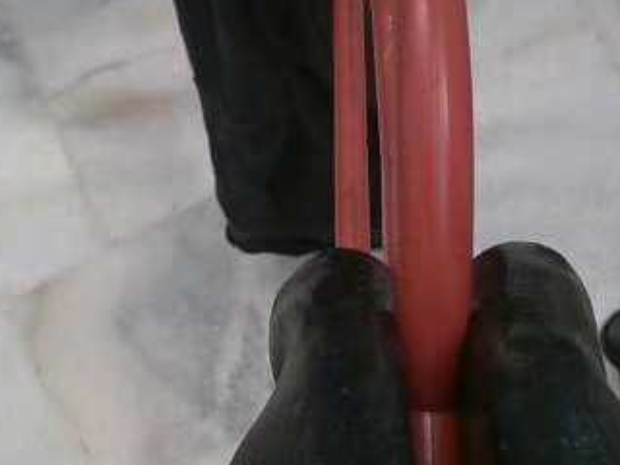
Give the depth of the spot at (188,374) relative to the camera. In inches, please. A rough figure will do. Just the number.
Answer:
31
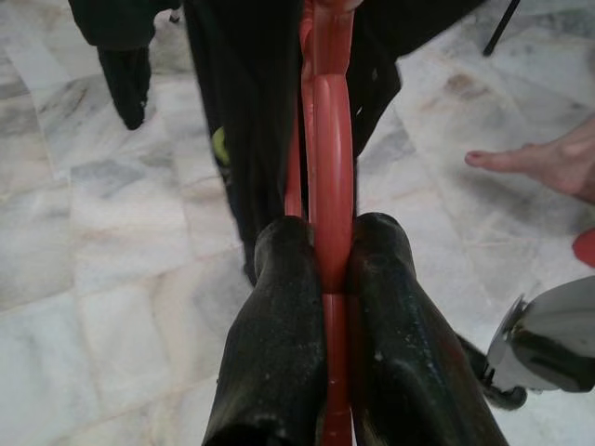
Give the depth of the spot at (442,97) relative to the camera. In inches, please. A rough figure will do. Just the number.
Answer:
40
